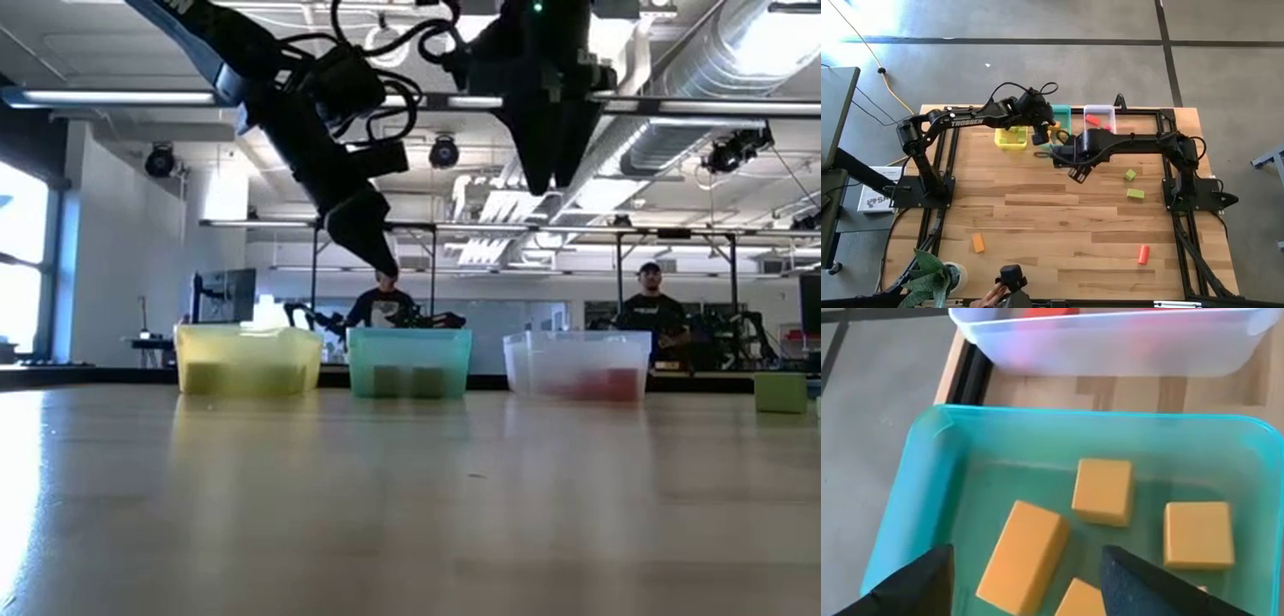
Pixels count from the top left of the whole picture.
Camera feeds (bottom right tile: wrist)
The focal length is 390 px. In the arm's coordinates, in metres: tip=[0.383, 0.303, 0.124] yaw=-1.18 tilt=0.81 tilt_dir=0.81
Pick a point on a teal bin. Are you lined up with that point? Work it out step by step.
Teal bin: at (1092, 541)
Where the gripper would land if lowered vertically: (1107, 606)
Offset right in the picture ≈ -0.005 m
Offset up in the picture ≈ 0.038 m
Picture right, in the arm's axes = (cos(yaw), sin(yaw)) = (cos(-1.18), sin(-1.18)) = (0.381, -0.925)
Picture up, in the arm's axes = (-sin(yaw), cos(yaw)) = (0.925, 0.381)
Move = offset right × picture right + offset up × picture up = -0.005 × (0.381, -0.925) + 0.038 × (0.925, 0.381) = (0.033, 0.019) m
Target = tip + move = (0.383, 0.303) + (0.033, 0.019) = (0.416, 0.322) m
Length of the move = √(0.033² + 0.019²) = 0.038 m
Lined up (within 0.02 m)? 0.038 ≥ 0.02, so no
